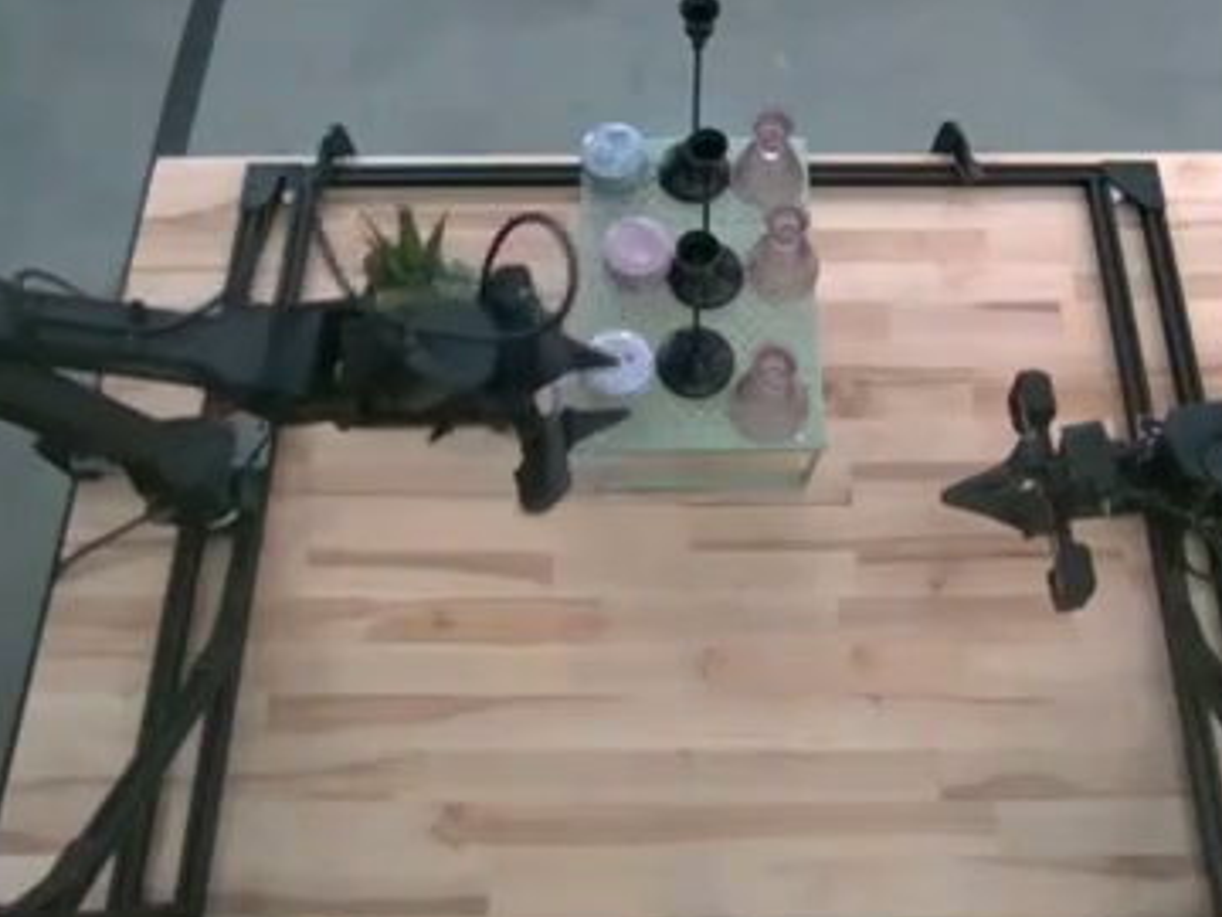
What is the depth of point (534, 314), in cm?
73.8
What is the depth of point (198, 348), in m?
0.688
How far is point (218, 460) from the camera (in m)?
0.924
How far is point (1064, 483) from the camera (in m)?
0.869
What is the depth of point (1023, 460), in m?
0.861
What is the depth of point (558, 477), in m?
0.742
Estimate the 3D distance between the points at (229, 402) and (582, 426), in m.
0.240
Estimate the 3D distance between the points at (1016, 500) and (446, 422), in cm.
44.7
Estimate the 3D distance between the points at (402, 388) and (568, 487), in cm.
13.9
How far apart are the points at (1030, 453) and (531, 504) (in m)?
0.402
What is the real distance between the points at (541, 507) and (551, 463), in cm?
3.9
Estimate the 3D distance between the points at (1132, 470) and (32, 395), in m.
0.827
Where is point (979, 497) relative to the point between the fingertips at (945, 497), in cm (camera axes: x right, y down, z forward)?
2.4, -0.2, -1.3
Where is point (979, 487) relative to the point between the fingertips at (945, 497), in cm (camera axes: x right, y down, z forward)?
2.6, -0.9, -0.6
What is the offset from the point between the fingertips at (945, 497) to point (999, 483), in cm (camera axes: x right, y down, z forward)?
4.4, -1.1, -0.2
